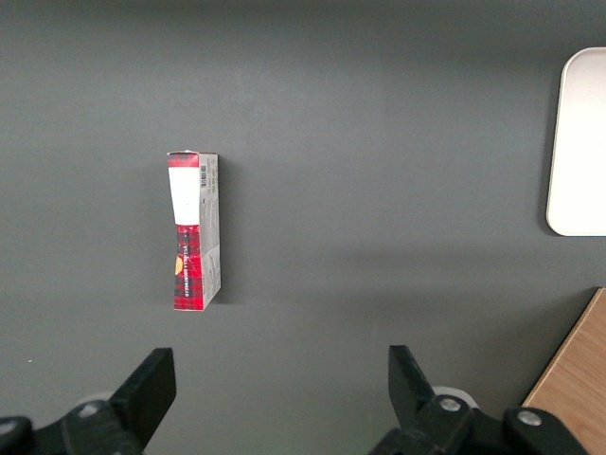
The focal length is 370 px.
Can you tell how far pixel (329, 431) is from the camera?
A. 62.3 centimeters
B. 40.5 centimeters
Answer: A. 62.3 centimeters
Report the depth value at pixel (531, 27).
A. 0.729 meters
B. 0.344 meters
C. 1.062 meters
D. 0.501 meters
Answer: D. 0.501 meters
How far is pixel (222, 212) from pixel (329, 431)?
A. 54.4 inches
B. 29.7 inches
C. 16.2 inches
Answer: C. 16.2 inches
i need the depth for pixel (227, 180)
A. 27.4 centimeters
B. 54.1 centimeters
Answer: B. 54.1 centimeters
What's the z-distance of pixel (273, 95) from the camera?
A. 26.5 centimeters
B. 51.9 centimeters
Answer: B. 51.9 centimeters
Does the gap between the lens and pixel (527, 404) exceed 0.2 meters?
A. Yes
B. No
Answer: A. Yes
